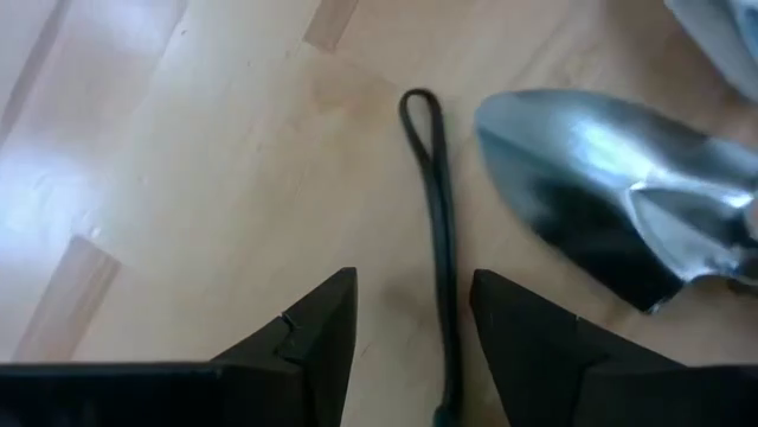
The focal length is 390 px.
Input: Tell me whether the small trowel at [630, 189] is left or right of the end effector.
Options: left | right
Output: right
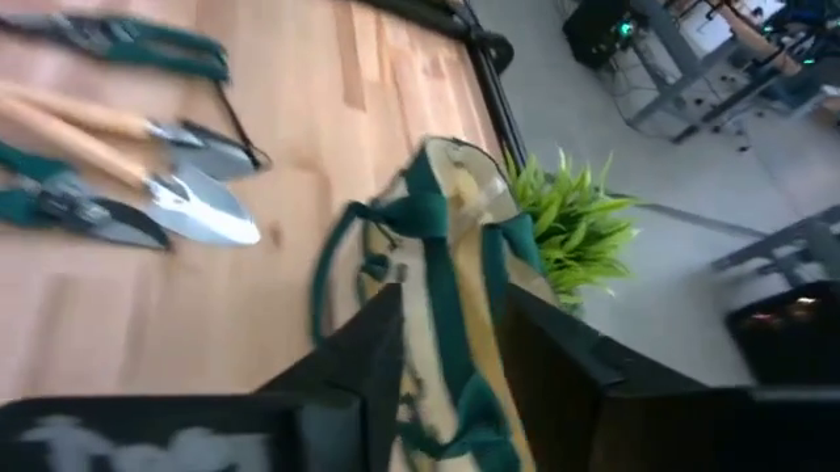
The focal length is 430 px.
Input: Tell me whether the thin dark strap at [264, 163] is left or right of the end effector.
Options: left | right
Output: left
